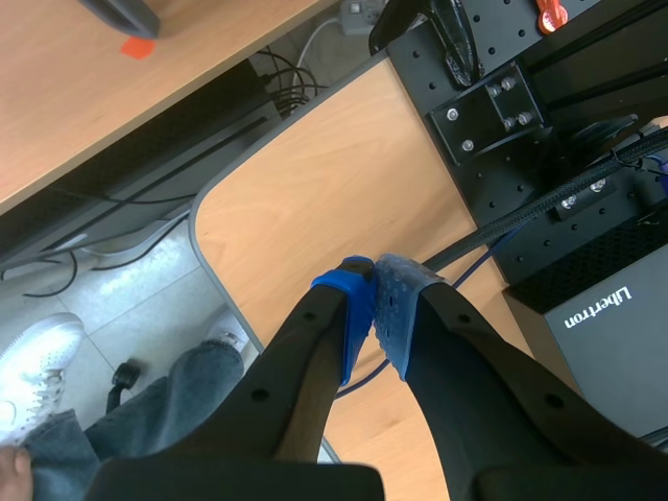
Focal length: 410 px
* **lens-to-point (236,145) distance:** 628 mm.
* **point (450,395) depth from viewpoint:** 89 mm.
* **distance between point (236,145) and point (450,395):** 604 mm.
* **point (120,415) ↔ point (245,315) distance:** 591 mm.
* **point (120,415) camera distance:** 804 mm.
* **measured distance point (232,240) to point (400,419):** 246 mm.
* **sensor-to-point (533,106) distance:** 309 mm.
